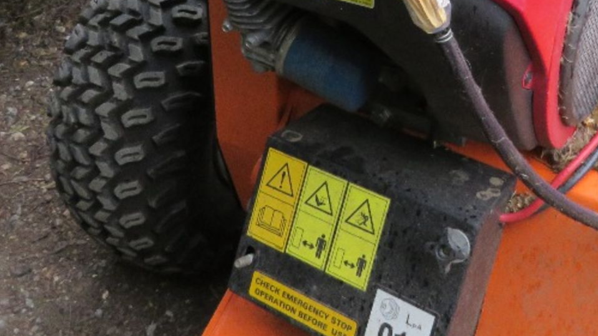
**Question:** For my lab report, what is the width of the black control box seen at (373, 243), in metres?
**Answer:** 0.222

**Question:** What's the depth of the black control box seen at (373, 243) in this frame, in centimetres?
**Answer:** 112.9

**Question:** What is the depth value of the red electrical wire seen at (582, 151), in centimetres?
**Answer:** 120.7

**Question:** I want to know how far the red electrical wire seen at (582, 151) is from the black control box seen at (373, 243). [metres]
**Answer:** 0.237

